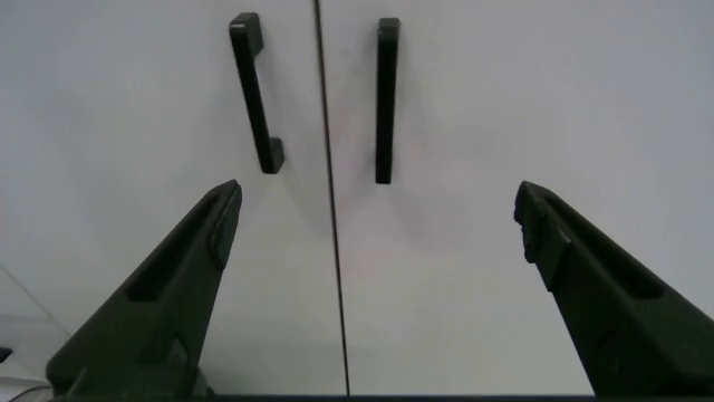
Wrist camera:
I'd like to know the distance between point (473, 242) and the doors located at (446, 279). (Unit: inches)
2 in.
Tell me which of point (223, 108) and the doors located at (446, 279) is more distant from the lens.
The doors located at (446, 279).
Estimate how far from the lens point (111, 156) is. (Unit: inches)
10 in.
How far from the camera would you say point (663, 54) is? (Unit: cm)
18 cm.
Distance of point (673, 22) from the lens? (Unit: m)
0.17 m.
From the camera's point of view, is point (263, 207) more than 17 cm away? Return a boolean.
True
